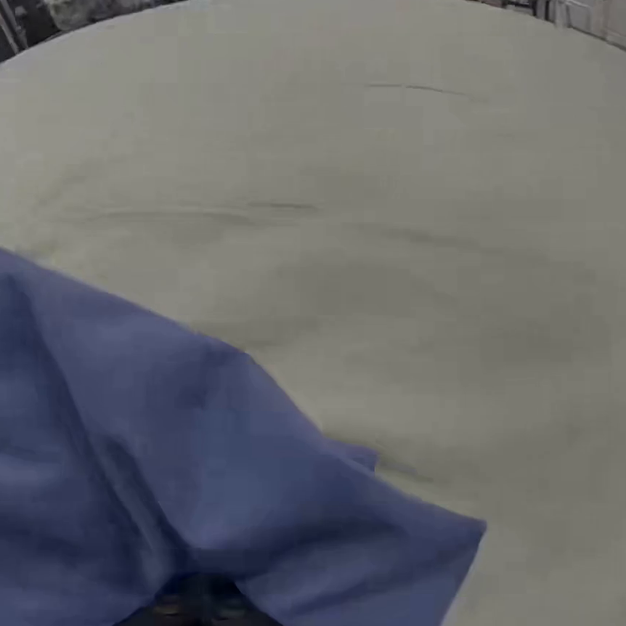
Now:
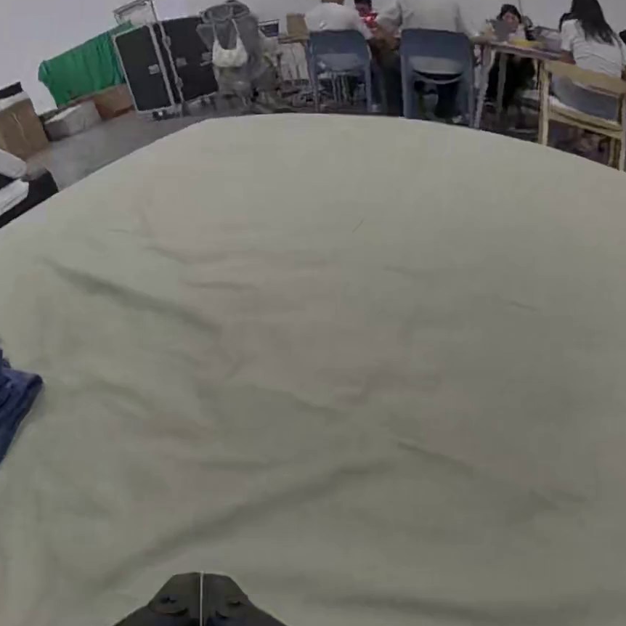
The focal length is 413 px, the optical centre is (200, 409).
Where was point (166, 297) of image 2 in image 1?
out of view
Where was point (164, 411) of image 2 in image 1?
out of view
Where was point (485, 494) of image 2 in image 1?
[154, 233]
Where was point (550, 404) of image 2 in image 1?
[263, 141]
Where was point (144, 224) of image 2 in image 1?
out of view
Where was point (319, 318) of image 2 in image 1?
[32, 158]
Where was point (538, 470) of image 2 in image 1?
[233, 195]
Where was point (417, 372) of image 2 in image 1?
[107, 162]
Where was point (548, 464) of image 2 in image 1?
[250, 187]
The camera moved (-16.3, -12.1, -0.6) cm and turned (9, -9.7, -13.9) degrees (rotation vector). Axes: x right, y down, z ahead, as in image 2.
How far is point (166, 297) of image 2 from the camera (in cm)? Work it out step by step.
Same point in image 1: out of view, so can't triangulate
Depth by eye ≈ 48.3 cm
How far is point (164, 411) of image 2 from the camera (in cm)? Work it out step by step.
Same point in image 1: out of view, so can't triangulate
Depth by eye ≈ 36.1 cm
